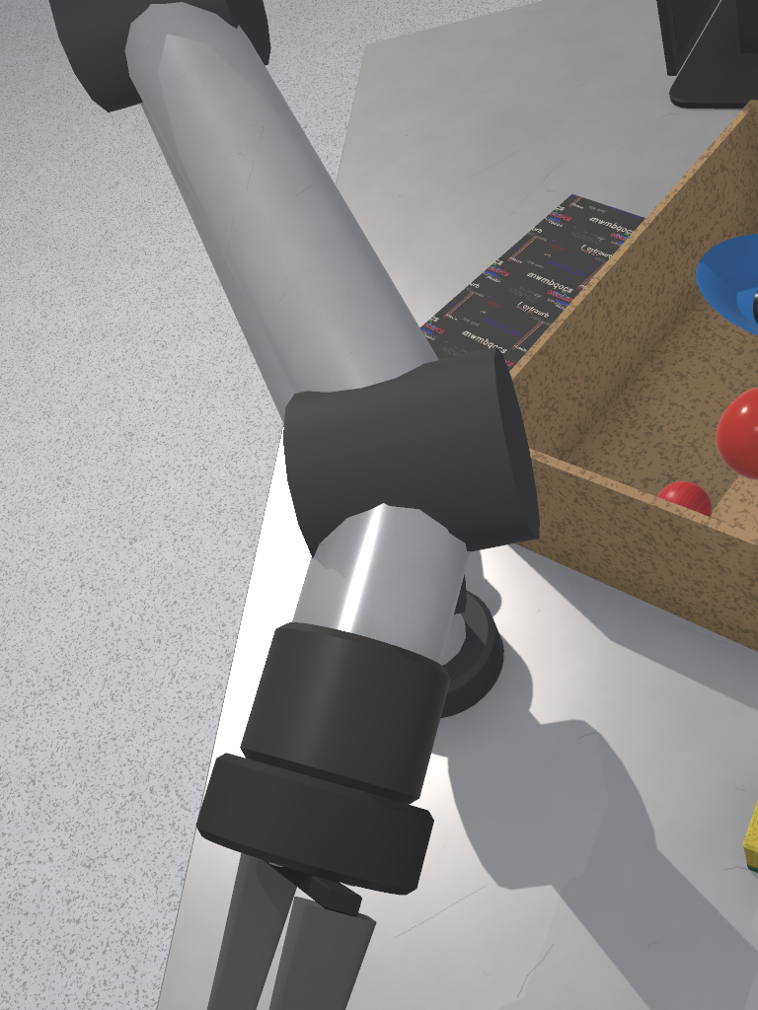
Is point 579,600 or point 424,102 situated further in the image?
point 424,102

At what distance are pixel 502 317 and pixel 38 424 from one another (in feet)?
5.086

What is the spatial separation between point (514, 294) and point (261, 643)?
0.385 meters

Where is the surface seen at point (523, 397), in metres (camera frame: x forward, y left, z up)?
(0.860, -0.105, 0.078)

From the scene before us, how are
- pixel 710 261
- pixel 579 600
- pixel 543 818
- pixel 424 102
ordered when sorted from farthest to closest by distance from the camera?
pixel 424 102 > pixel 710 261 > pixel 579 600 > pixel 543 818

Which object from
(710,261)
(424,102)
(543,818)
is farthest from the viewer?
(424,102)

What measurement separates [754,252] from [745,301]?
5.7cm

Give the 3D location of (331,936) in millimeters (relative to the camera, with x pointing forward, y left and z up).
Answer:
(340, 14, -124)

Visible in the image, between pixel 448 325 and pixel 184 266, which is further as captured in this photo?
pixel 184 266

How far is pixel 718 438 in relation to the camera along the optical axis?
0.814 metres

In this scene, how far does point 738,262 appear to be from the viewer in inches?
36.56

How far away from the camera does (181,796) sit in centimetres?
168.6

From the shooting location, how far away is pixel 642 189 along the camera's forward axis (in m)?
1.133

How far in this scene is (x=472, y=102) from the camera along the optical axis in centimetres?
133.0

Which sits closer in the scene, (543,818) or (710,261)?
(543,818)

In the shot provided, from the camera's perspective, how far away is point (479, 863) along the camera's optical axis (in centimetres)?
74.4

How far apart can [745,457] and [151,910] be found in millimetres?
1117

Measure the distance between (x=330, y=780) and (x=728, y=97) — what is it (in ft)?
3.260

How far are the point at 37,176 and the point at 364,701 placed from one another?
9.756 feet

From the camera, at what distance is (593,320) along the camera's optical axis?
89.4cm

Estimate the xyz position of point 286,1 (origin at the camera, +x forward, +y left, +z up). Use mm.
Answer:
(3294, 256, 1398)

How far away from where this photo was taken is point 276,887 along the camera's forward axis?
0.452 meters

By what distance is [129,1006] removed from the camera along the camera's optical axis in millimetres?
1503
